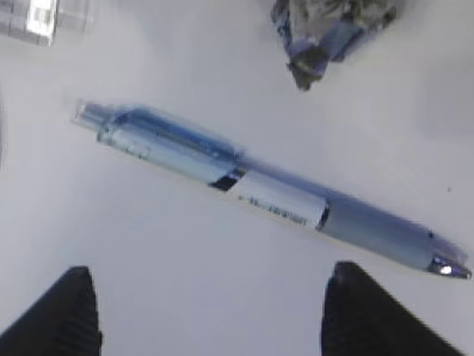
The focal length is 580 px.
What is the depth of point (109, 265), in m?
0.235
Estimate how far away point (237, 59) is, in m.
0.198
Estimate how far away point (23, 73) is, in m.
0.212
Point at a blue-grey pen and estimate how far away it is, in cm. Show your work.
Position in the image: (139, 132)
Edges: (78, 106), (465, 267)
Span in pixels = √((465 - 78)² + (267 - 106)²) = 419 px
Physical span ≈ 14.9 cm
Depth = focal length · physical span / span in pixels = 580 · 14.9 / 419 = 20.6 cm
